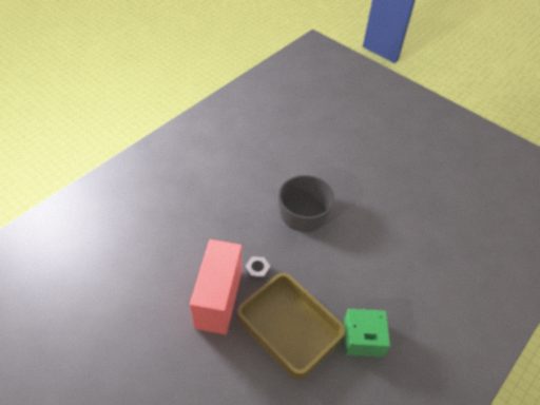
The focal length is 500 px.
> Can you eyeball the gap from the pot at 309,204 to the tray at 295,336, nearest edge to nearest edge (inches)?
4.3 inches
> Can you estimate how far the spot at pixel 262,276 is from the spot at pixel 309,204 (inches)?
8.0 inches
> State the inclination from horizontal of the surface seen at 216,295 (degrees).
0 degrees
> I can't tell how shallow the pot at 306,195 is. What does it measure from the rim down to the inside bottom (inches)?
2.0 inches
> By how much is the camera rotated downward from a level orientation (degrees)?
51 degrees
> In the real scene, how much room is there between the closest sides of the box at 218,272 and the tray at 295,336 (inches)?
0.5 inches
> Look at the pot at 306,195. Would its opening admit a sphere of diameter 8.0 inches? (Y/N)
N
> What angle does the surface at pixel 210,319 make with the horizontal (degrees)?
90 degrees
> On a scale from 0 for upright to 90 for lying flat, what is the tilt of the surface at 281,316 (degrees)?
90 degrees
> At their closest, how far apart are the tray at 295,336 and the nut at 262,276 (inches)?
0.7 inches
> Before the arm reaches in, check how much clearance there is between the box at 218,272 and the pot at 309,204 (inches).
5.1 inches
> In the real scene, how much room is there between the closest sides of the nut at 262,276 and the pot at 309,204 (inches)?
3.6 inches
